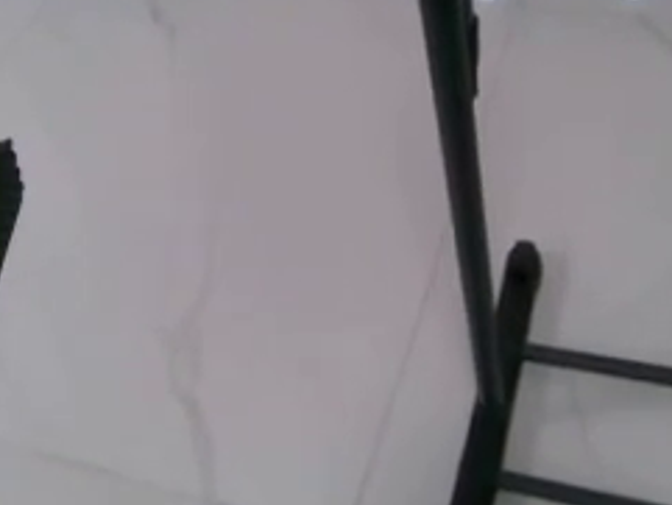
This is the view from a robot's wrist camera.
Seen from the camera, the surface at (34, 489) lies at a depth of 97.2 centimeters.
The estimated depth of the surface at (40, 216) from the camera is 118.7 centimeters.
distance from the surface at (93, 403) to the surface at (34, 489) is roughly 11.0 centimeters
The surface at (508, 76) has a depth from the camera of 121.5 centimeters.
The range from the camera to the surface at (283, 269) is 108.8 centimeters.
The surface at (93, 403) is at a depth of 102.3 centimeters.
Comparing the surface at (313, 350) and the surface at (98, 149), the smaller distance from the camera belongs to the surface at (313, 350).
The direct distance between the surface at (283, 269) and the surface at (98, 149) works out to 35.9 centimeters.
